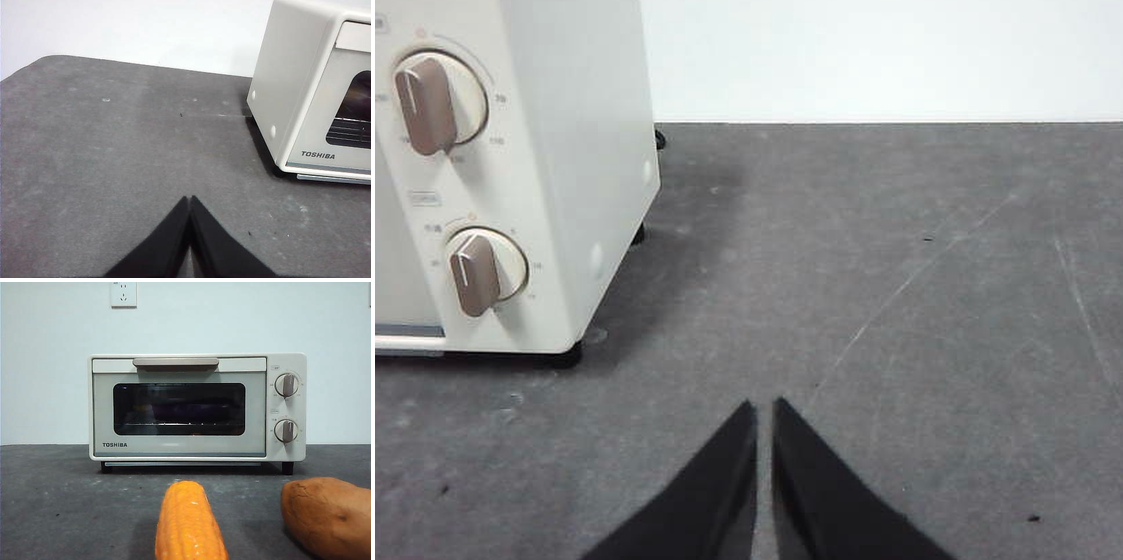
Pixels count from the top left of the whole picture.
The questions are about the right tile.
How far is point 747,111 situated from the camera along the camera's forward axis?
695 millimetres

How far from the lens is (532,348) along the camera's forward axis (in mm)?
303

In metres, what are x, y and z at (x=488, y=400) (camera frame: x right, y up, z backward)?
(-0.132, -0.061, -0.317)

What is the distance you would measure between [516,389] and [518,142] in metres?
0.138

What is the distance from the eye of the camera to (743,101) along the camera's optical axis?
2.261ft

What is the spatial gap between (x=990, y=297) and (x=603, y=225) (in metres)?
0.242

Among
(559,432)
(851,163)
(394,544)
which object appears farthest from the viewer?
(851,163)

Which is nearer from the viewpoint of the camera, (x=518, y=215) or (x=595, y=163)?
(x=518, y=215)

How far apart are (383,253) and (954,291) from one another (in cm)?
32.0

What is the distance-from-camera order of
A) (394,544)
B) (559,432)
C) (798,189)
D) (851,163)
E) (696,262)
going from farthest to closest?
(851,163) > (798,189) > (696,262) > (559,432) > (394,544)

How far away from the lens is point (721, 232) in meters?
0.471

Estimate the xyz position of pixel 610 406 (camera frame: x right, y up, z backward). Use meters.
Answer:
(-0.069, -0.064, -0.311)

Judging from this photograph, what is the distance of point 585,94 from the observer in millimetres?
304

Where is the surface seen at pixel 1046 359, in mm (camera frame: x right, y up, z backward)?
(162, -43, -334)

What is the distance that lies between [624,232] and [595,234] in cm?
5.2

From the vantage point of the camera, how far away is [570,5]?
28.2cm

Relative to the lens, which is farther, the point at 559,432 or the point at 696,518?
the point at 559,432

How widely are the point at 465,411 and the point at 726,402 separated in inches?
5.11

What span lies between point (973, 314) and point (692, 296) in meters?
0.174

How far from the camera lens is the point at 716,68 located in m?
0.671

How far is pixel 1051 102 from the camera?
672mm

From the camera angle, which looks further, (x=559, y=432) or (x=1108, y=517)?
(x=559, y=432)

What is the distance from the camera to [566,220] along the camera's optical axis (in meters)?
0.287
